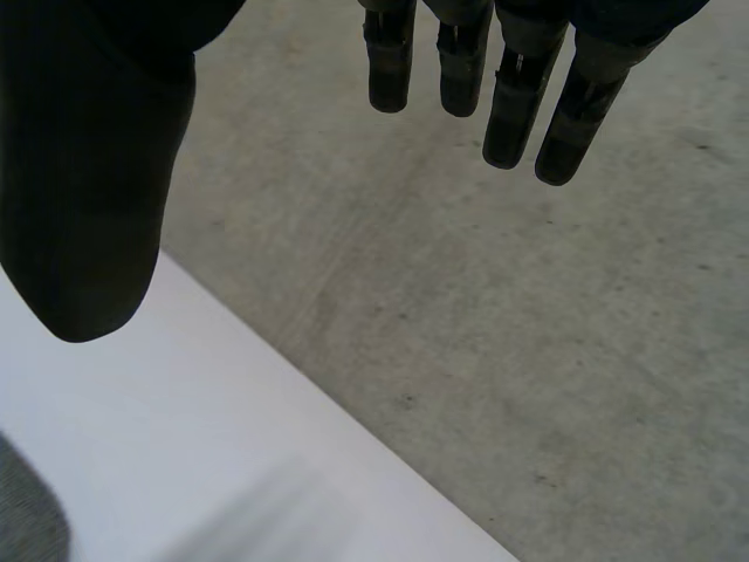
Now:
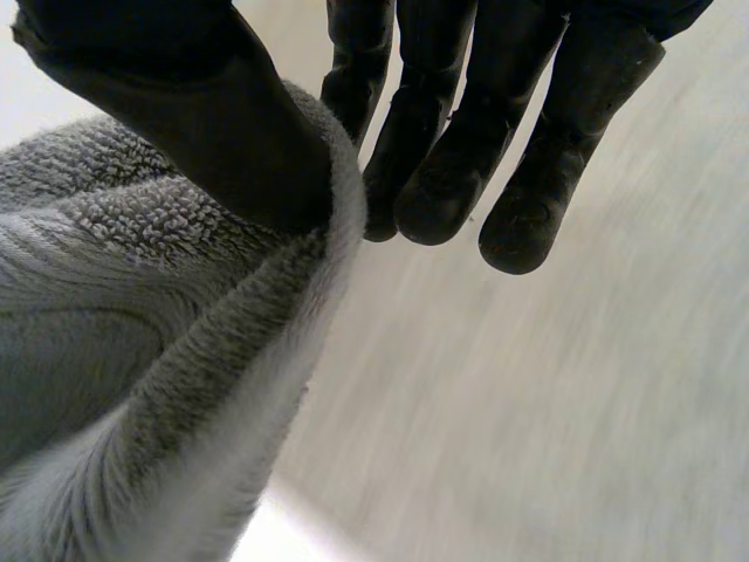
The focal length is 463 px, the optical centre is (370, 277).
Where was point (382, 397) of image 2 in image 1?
[430, 302]
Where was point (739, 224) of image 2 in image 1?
out of view
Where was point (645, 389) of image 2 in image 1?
[685, 316]
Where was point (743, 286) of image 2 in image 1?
out of view
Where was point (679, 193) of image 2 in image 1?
out of view
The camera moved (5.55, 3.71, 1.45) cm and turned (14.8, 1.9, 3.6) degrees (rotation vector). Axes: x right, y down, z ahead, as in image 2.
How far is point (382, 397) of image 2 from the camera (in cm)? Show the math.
In image 1: (430, 302)
Lens distortion: small
Without the rotation = (430, 302) rotated by (-14.8, -1.9, -3.6) degrees = (422, 422)
Disparity in x = 422 - 382 = 40 px
Pixels from centre = 422 - 370 = 52 px
Depth = (focal length * move right - pixels from centre * move ahead) / disparity = (463 * 5.55 - 52 * 1.45) / 40 = (2569.65 - 75.4) / 40 = 2494.25 / 40 = 62.4 cm
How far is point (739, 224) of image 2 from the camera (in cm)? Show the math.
In image 1: out of view, so can't triangulate
Depth by eye: about 54.2 cm
